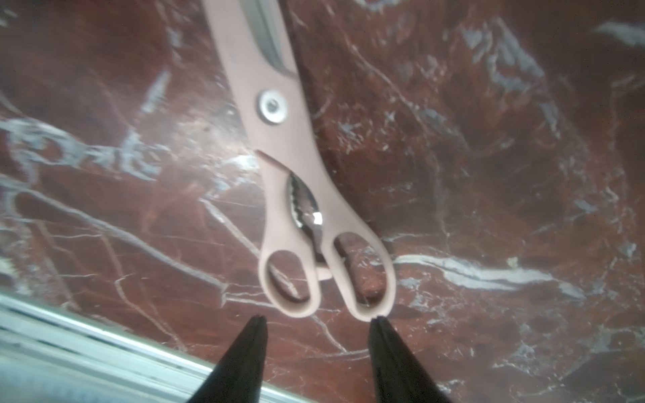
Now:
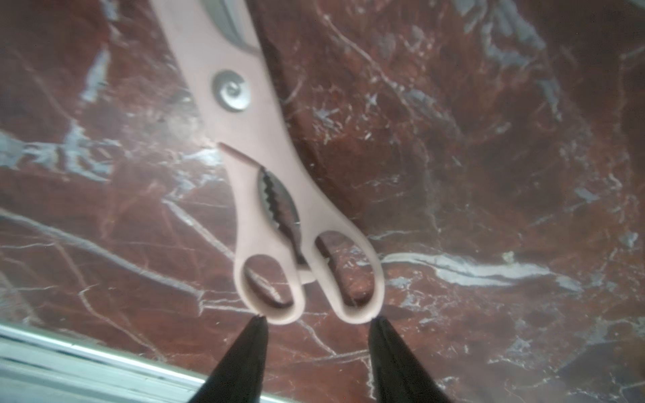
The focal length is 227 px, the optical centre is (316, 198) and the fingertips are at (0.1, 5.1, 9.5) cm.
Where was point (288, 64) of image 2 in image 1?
[319, 86]
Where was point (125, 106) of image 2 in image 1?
[177, 117]
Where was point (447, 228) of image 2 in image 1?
[455, 232]
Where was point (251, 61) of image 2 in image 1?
[289, 82]
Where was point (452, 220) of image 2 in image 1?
[460, 226]
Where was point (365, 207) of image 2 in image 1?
[380, 211]
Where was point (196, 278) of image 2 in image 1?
[222, 272]
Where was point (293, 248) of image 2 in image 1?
[313, 246]
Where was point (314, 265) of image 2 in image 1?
[331, 263]
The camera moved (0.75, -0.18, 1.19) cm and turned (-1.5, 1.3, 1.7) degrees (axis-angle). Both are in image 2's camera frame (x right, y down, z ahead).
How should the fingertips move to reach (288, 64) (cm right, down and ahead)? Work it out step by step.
Match in image 1: (319, 86)
Lens distortion: small
Corrected for the turn = (319, 86) rotated by (1.5, -1.3, -1.7) degrees = (310, 79)
Parallax in x = 310 − 288 = 22 px
Pixels from centre = 310 − 316 = -6 px
Depth = (focal length × move right − pixels from centre × move ahead) ÷ parallax = (227 × 0.75 − (-6) × 1.19) ÷ 22 = (170.25 − (-7.14)) ÷ 22 = 177.39 ÷ 22 = 8.1 cm
Right of the camera ≈ -1.0 cm
Down from the camera ≈ -4.4 cm
Offset = (right, down, depth) − fingertips = (-1.0, -4.4, 8.1) − (0.1, 5.1, 9.5) = (-1.1, -9.5, -1.4) cm
Between the fingers? no
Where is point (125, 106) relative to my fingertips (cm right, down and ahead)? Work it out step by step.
Match in image 1: (177, 117)
Lens distortion: small
Corrected for the turn = (177, 117) rotated by (1.5, -1.3, -1.7) degrees = (166, 113)
Parallax in x = 166 − 125 = 41 px
Pixels from centre = 166 − 316 = -150 px
Depth = (focal length × move right − pixels from centre × move ahead) ÷ parallax = (227 × 0.75 − (-150) × 1.19) ÷ 41 = (170.25 − (-178.5)) ÷ 41 = 348.75 ÷ 41 = 8.5 cm
Right of the camera ≈ -7.2 cm
Down from the camera ≈ -3.2 cm
Offset = (right, down, depth) − fingertips = (-7.2, -3.2, 8.5) − (0.1, 5.1, 9.5) = (-7.3, -8.3, -1.0) cm
Between the fingers? no
